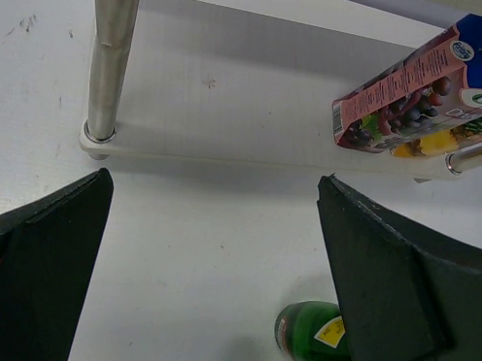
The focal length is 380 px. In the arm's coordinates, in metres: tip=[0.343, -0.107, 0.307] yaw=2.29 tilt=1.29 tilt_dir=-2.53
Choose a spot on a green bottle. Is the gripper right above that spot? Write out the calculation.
Green bottle: pixel (309, 329)
Where the gripper would land: (127, 251)
Error right in the image ≈ 0.168 m
Error up in the image ≈ -0.072 m
Image right, in the arm's axes = (cos(yaw), sin(yaw)) = (cos(2.29), sin(2.29)) = (-0.659, 0.752)
Image up, in the arm's axes = (-sin(yaw), cos(yaw)) = (-0.752, -0.659)
Move = error right × image right + error up × image up = 0.168 × (-0.659, 0.752) + (-0.072) × (-0.752, -0.659) = (-0.057, 0.174) m
Goal = tip + move = (0.343, -0.107) + (-0.057, 0.174) = (0.286, 0.067) m
Length of the move = √((-0.057)² + 0.174²) = 0.183 m
Lined up (within 0.02 m)? 0.183 ≥ 0.02, so no
